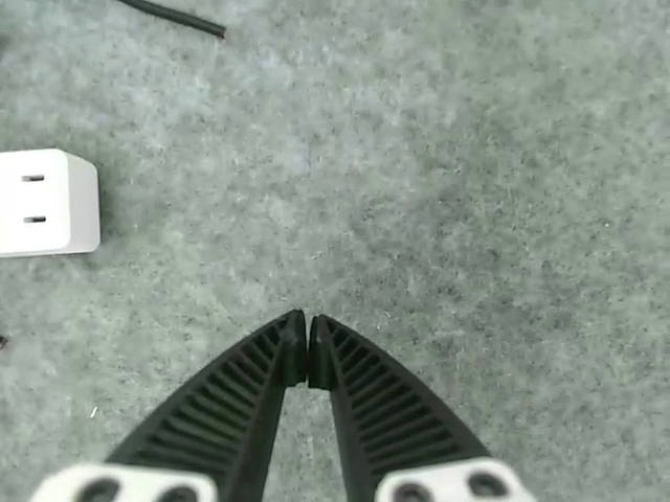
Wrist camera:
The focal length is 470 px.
**If I'm looking through this camera, how far away is the socket seen at <47, 204>? Tell me briefly.**
5.4 inches.

**Measure the straight-line distance from the socket seen at <47, 204> to the spot at <116, 56>. Tell me briefly.**
2.3 inches

**If I'm looking through this camera, how far away is the spot at <618, 298>? Tell me briefly.**
Estimated at 6.4 inches.

